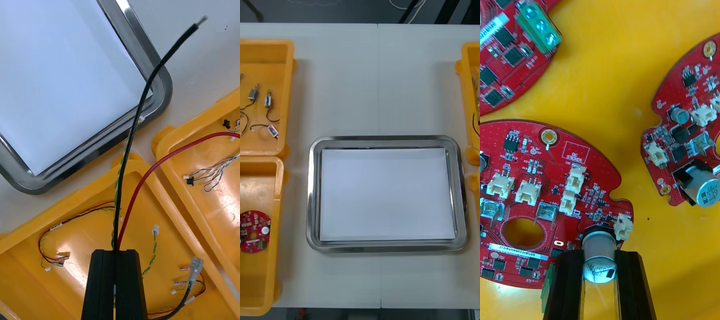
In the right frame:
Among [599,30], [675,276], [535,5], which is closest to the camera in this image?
[535,5]

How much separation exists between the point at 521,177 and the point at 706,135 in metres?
0.089

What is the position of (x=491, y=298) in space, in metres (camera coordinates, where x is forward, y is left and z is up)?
(0.133, 0.060, -0.078)

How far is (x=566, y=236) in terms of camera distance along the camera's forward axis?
4.57 inches

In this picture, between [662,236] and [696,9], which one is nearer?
[696,9]

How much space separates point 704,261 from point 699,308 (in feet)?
0.133

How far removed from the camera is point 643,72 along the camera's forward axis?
0.108 m

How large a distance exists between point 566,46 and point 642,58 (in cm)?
3.6

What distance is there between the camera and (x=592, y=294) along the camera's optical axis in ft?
0.477

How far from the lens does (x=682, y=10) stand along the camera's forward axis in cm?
10.3

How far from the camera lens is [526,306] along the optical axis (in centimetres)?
13.9

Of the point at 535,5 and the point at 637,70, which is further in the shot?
the point at 637,70

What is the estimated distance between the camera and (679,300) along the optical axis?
0.526ft

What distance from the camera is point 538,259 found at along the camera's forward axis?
0.392ft

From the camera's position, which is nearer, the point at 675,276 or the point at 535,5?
the point at 535,5

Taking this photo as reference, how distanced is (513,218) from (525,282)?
1.53 inches

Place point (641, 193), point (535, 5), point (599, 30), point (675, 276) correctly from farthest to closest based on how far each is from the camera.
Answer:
1. point (675, 276)
2. point (641, 193)
3. point (599, 30)
4. point (535, 5)

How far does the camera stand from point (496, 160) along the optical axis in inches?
3.86

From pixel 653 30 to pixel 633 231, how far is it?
106mm

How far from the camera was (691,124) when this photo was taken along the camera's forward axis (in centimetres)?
10.9

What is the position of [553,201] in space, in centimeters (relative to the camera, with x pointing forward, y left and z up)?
(10.8, 2.1, -1.9)

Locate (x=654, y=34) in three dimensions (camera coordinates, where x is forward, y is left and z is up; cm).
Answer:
(10.4, -2.5, 5.8)

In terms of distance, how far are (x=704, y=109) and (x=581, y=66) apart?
5.8 centimetres
